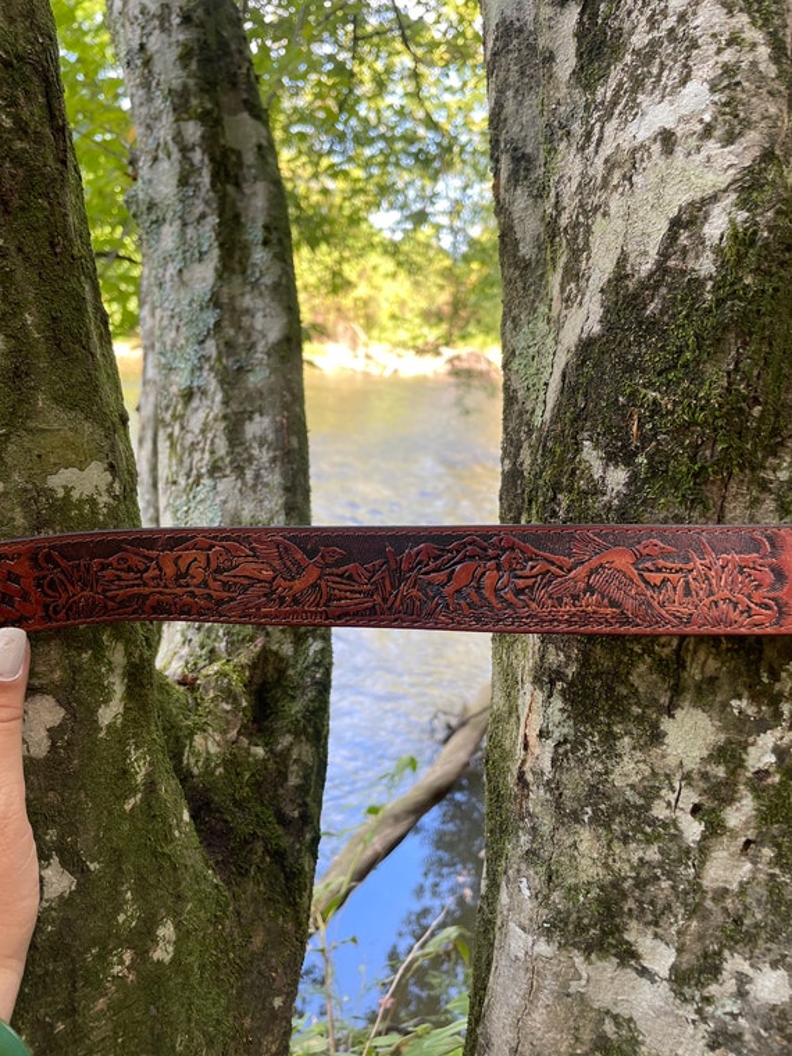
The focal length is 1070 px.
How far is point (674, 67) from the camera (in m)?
0.800
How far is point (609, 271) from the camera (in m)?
0.814
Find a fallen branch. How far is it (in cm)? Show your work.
Location: (398, 814)
Edge pixels: (311, 926), (487, 687)
Span in pixels = √((487 - 311)² + (926 - 687)²) = 297 px
True span ≈ 50.0 cm
Distance = focal length · true span / span in pixels = 1070 · 50.0 / 297 = 180.1 cm
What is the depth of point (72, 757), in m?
0.822
